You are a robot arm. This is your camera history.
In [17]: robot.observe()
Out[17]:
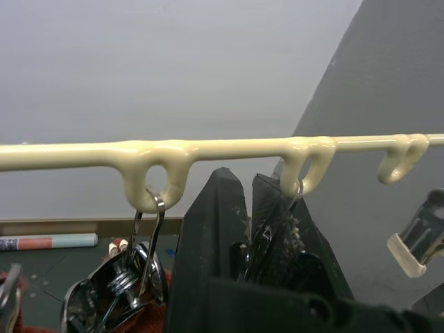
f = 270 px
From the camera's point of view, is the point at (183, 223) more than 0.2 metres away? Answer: no
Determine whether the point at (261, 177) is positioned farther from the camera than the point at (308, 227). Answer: yes
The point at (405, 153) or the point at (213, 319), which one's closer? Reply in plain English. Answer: The point at (213, 319) is in front.
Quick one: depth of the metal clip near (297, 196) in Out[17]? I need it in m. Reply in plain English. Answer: I'd say 0.079 metres.
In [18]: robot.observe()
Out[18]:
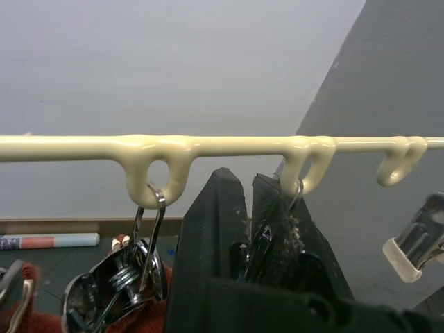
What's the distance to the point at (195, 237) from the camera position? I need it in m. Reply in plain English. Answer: About 0.067 metres.
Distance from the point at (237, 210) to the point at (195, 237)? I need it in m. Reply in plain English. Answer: I'd say 0.013 metres.
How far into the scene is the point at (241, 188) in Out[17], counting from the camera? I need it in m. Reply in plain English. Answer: I'd estimate 0.079 metres.
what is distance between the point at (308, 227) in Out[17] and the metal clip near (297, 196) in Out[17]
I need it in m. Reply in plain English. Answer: approx 0.012 metres
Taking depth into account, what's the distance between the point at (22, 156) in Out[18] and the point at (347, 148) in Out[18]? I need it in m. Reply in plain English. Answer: I'd say 0.089 metres.
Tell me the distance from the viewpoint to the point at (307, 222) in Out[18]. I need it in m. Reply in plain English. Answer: The camera is 0.072 metres from the point at (307, 222) in Out[18].
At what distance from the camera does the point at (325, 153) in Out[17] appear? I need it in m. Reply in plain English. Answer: The camera is 0.080 metres from the point at (325, 153) in Out[17].
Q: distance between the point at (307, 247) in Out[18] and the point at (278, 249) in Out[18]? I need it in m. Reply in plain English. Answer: I get 0.007 metres.
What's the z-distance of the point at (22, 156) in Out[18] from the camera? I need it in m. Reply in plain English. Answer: Around 0.062 metres.
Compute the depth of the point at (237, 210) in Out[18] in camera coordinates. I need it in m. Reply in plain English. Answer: Its depth is about 0.072 metres.
